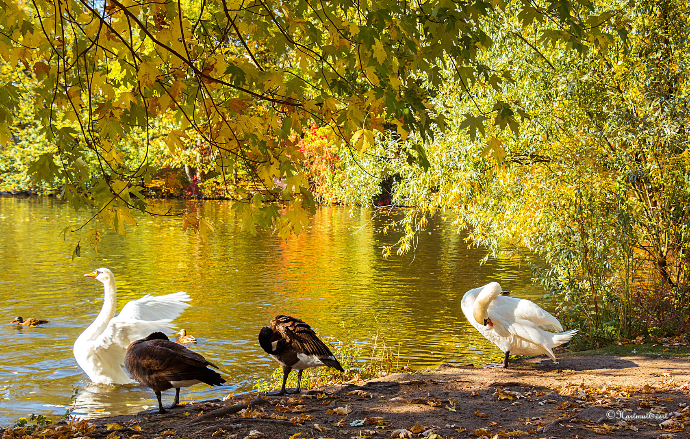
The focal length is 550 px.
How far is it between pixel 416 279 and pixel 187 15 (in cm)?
3015

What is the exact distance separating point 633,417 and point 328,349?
3077mm

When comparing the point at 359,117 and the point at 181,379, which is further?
the point at 181,379

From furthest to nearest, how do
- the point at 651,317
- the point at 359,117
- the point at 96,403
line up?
the point at 651,317 > the point at 96,403 > the point at 359,117

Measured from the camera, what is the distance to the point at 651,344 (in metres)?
8.27

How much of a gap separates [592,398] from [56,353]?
8.03m

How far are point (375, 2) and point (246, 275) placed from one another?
12921mm

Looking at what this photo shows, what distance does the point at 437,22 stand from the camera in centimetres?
371

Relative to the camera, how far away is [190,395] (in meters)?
7.27

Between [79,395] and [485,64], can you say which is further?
[485,64]

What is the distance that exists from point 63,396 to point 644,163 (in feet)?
30.2

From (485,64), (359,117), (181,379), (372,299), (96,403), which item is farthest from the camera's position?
(372,299)

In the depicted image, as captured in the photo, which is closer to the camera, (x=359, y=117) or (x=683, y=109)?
(x=359, y=117)

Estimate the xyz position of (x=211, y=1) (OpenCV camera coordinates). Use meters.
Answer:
(-1.06, -1.73, 4.36)

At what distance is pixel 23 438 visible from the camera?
4340 millimetres

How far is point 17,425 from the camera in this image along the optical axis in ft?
16.9

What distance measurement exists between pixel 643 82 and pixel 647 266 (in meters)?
3.14

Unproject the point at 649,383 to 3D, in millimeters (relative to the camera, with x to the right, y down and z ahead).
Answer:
(3368, 1818, 6086)

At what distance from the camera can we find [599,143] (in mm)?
9242

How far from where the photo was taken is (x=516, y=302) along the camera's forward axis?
24.3 feet

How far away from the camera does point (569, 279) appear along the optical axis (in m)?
9.05

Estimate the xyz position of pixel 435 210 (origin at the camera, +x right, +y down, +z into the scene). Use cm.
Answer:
(194, -19, 1184)

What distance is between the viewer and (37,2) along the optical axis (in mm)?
3842
